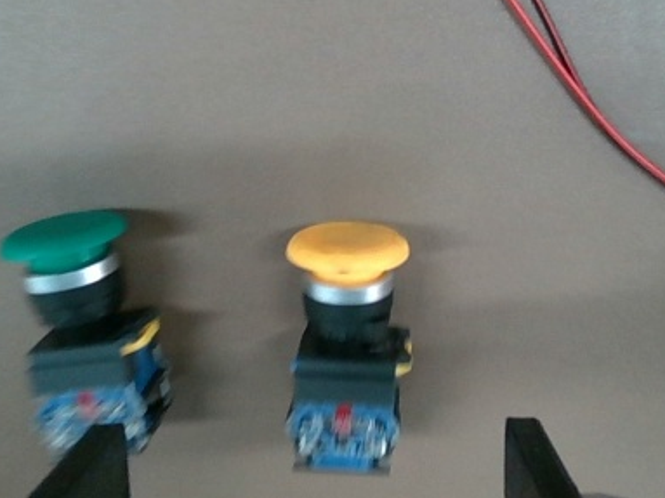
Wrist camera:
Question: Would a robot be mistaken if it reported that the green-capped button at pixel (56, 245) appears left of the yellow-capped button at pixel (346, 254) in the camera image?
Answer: no

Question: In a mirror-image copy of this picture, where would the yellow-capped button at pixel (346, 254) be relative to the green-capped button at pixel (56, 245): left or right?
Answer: left

